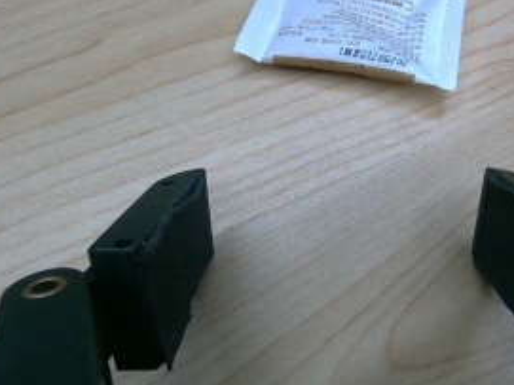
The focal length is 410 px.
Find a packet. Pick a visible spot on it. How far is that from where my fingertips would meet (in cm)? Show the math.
Where the fingertips would meet: pixel (335, 191), depth ≈ 10.8 cm
Packet: pixel (376, 29), depth ≈ 13.2 cm
Ahead = object depth − fingertip depth = 13.2 − 10.8 = 2.4 cm
Right of the fingertips ≈ 1.4 cm
Down from the fingertips ≈ -5.3 cm
Total distance = √(ahead² + right² + down²) = √(2.4² + 1.4² + (-5.3)²) = 6.0 cm
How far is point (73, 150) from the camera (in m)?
0.117
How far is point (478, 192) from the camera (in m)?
0.113
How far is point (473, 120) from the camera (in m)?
0.123
